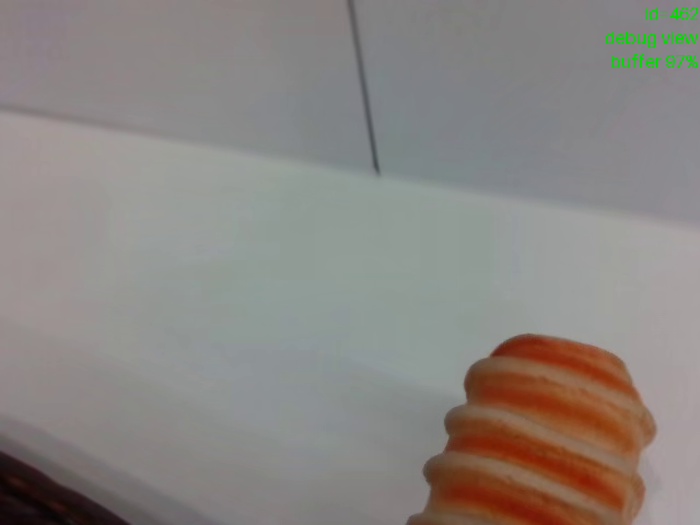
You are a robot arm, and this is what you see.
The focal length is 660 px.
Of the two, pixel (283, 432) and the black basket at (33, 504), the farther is pixel (283, 432).
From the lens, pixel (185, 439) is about 0.35 metres away.
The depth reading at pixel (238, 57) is 0.46 metres.
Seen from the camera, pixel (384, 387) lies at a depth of 0.36 metres.
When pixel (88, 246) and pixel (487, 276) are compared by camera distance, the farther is pixel (88, 246).
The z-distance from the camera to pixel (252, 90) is 0.48 metres.
